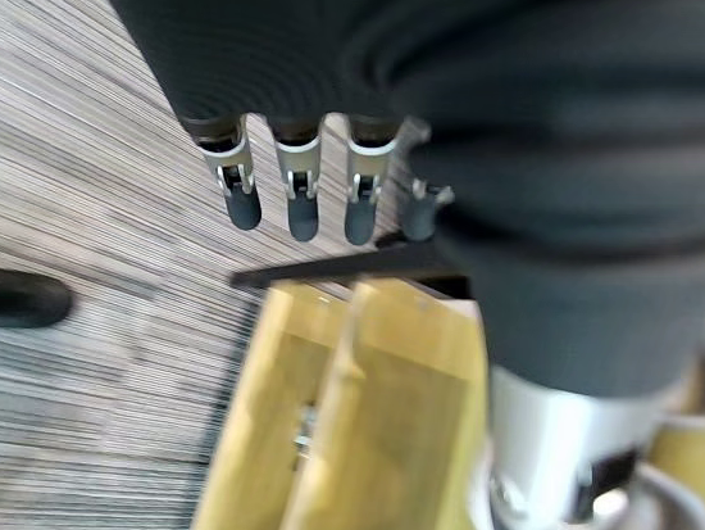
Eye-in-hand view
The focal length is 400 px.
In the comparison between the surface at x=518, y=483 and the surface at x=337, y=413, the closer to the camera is the surface at x=518, y=483.
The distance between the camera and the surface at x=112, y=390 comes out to 50.3cm.
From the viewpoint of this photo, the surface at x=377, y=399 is 37.3cm away.
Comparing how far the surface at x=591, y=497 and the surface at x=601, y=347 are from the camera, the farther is the surface at x=591, y=497.
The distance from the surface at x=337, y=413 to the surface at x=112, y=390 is 32.2cm.
